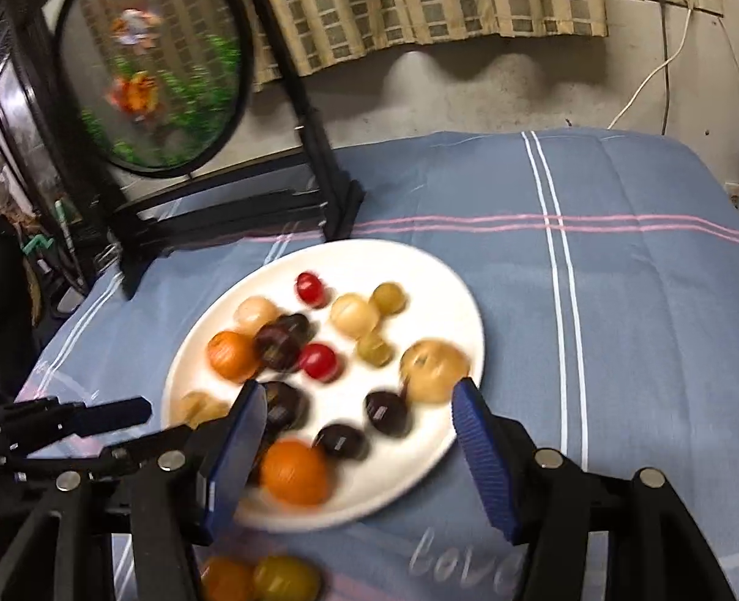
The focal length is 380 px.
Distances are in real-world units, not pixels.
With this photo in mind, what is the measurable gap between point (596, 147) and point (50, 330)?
7.433ft

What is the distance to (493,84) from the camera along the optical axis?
804 mm

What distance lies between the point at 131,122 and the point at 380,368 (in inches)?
15.79

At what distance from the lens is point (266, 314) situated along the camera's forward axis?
0.318 m

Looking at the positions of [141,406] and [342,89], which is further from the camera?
[342,89]

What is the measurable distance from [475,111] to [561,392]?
88.1cm

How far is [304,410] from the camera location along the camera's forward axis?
0.269 m

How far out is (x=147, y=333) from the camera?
0.394 meters

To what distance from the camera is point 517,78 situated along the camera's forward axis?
2.530 ft

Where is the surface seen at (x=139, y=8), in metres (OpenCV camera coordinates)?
(-0.235, -0.299, 0.242)

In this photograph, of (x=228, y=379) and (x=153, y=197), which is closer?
(x=228, y=379)

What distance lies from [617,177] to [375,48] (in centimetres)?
69.2

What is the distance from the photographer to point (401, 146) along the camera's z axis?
1.671ft

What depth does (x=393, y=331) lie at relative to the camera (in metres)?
0.297

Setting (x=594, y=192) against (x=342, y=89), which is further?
(x=342, y=89)

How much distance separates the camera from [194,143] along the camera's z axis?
36.8 centimetres

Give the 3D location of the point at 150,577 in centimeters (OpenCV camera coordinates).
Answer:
(-3.5, 4.6, 4.1)
